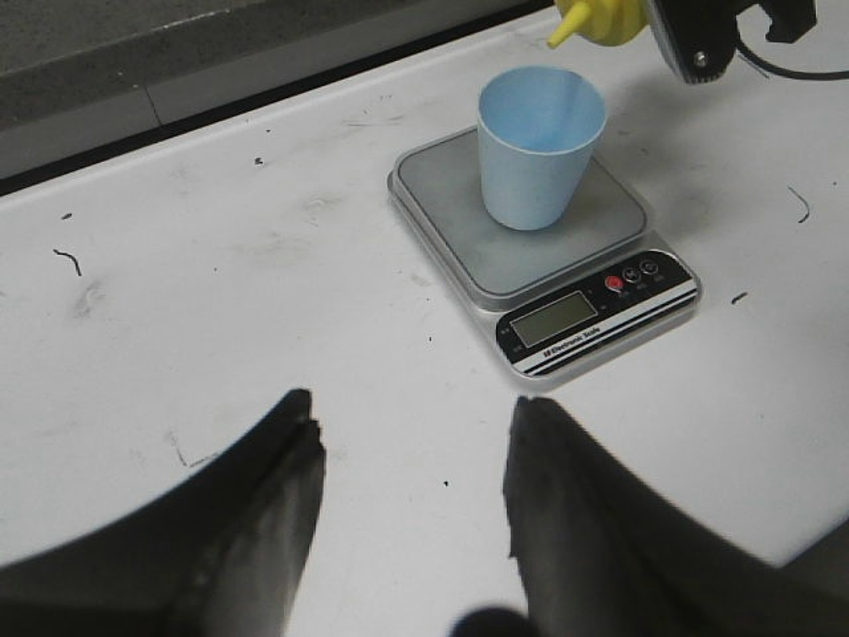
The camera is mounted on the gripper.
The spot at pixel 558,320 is 0.8 inches above the table.
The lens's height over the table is 14.7 inches.
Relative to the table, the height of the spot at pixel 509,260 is 1.4 inches.
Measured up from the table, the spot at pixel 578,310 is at 0.9 inches.
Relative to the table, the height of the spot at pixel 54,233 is 0.0 inches.
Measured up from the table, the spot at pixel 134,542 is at 11.9 inches.
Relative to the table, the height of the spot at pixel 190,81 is 1.6 inches.
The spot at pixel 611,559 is 11.4 inches above the table.
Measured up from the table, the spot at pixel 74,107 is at 2.2 inches.
